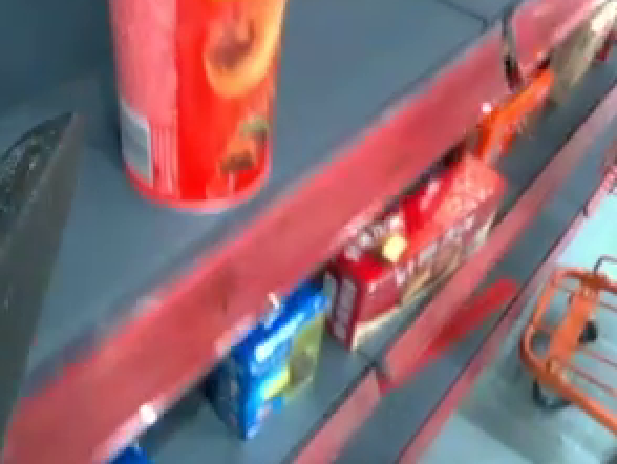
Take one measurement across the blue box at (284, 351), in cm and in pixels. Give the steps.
Physical size ~ 12.9 cm
Edge pixels: (220, 416), (324, 312)
Size in pixels = sqrt((324 - 220)**2 + (416 - 312)**2) = 147 px
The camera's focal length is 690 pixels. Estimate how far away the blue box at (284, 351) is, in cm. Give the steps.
Depth = focal length * physical size / size in pixels = 690 * 12.9 / 147 = 60.6 cm
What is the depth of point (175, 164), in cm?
27.1
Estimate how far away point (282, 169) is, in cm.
31.2
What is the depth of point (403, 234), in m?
0.658
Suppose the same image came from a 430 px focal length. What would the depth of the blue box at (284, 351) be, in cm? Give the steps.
Depth = focal length * physical size / size in pixels = 430 * 12.9 / 147 = 37.7 cm
